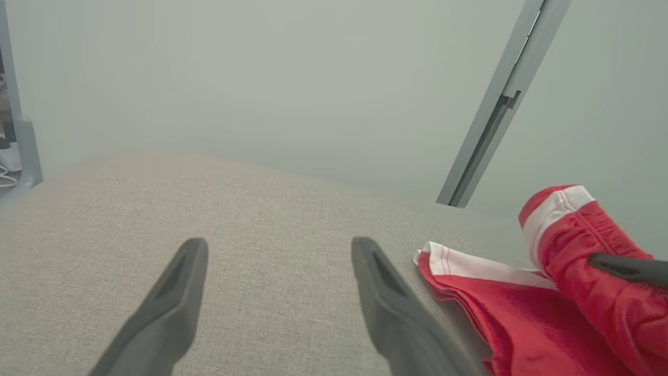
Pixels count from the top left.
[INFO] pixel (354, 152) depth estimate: 77.0 cm
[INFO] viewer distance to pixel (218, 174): 43.9 cm
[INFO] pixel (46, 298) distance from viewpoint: 22.4 cm
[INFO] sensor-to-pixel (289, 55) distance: 68.2 cm
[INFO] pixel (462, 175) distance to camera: 81.6 cm
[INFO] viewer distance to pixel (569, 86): 72.3 cm
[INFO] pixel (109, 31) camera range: 65.5 cm
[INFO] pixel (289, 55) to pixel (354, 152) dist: 23.1 cm
